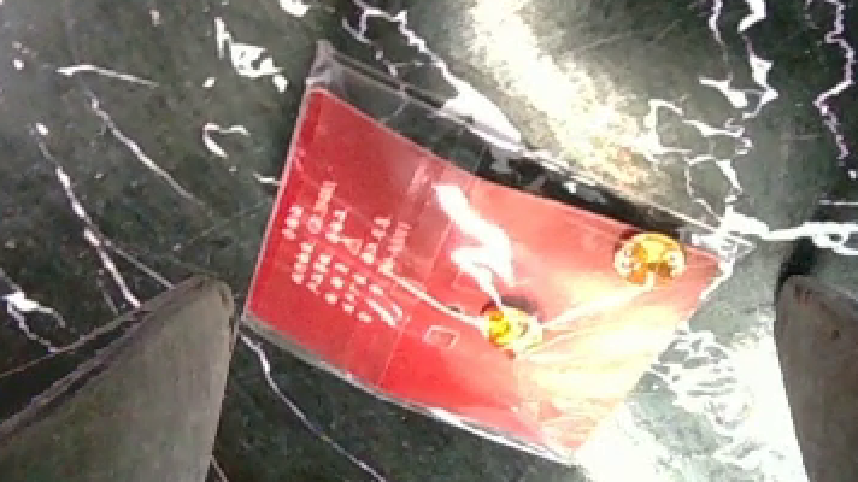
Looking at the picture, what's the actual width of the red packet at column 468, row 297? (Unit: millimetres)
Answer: 70 mm
